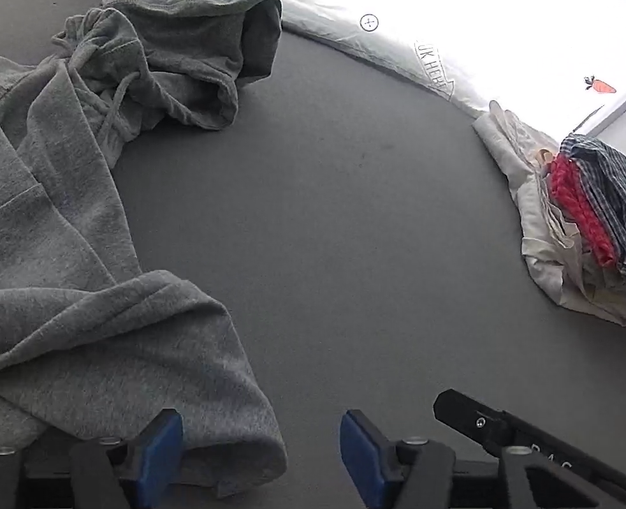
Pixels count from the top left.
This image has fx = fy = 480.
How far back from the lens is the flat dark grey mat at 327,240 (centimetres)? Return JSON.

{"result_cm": 40.6}

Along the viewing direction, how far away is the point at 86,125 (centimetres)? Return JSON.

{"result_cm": 25.5}

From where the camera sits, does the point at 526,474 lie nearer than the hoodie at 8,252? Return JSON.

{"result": true}

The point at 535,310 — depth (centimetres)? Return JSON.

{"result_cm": 54.6}

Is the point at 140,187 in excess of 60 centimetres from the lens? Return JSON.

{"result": false}

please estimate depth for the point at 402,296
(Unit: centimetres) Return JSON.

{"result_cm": 42.0}

